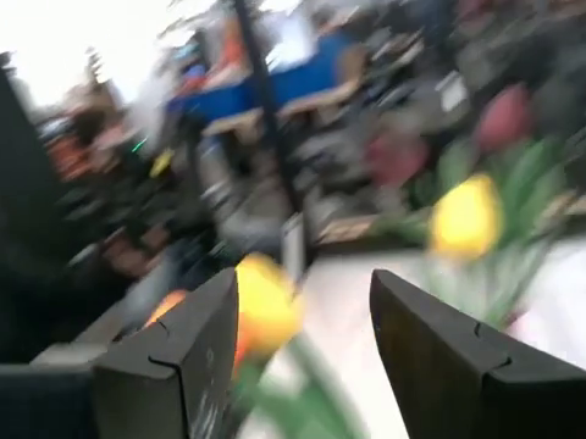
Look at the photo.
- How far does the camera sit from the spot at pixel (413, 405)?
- 8.2 centimeters
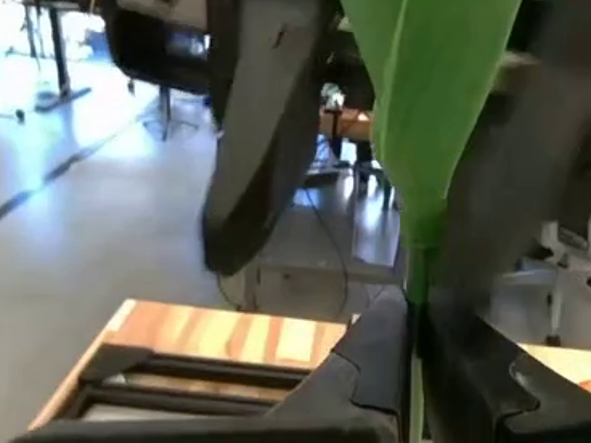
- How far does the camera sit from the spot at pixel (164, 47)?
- 14.7 centimeters
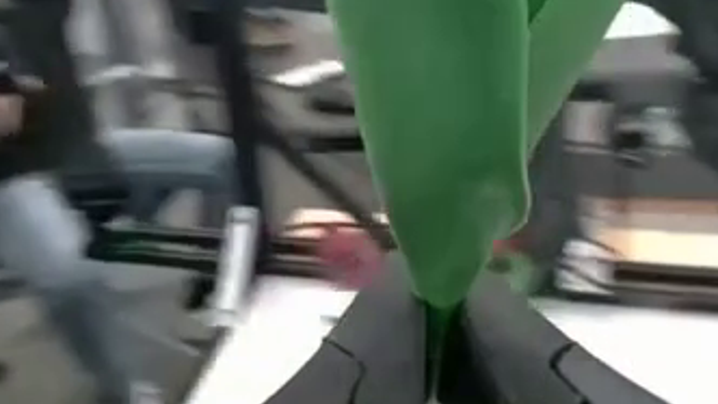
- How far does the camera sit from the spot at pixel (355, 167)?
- 122.2 centimeters
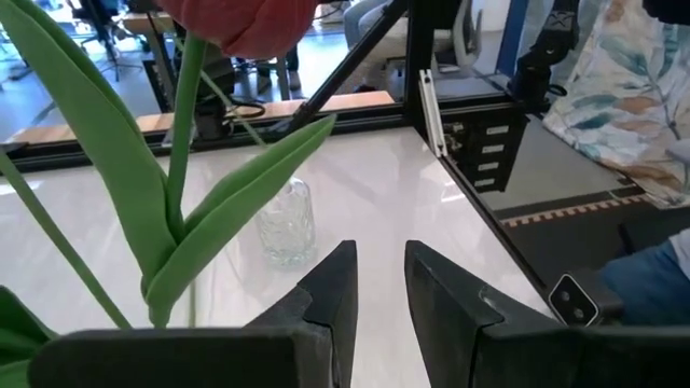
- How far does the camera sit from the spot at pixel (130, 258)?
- 41.5 centimeters
